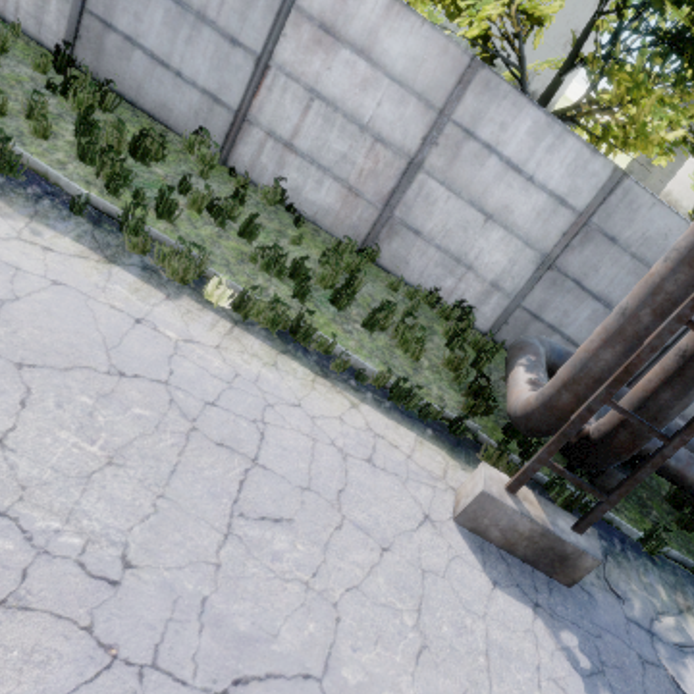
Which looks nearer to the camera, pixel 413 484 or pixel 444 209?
pixel 413 484

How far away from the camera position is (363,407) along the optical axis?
7.93 metres

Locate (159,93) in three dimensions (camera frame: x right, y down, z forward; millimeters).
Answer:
(-3091, -4183, 11455)

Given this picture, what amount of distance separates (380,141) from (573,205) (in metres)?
3.46

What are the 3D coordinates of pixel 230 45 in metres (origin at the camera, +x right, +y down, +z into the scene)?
(-1.79, -4.75, 10.87)

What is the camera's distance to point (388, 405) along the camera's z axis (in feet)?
27.1

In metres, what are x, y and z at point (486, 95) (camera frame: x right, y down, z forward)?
(2.30, -3.95, 10.28)

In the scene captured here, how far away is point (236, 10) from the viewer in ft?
34.9

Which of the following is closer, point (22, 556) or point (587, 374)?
point (22, 556)

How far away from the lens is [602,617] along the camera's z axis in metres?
6.94

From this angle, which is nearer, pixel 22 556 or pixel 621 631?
pixel 22 556

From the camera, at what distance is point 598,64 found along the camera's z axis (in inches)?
494

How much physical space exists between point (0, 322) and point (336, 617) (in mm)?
4056

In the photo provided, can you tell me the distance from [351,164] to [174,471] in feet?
23.7

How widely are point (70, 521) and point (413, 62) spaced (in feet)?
28.3

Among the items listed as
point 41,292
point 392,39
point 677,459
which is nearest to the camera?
point 41,292

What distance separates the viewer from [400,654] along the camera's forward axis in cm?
515

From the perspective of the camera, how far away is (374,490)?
265 inches

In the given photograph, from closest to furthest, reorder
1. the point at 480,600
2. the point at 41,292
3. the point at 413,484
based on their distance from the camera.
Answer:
the point at 480,600, the point at 41,292, the point at 413,484

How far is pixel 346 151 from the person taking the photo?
1114 centimetres

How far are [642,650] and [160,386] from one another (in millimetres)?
6376

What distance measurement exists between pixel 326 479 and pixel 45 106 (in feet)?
21.9

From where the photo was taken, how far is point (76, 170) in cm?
893
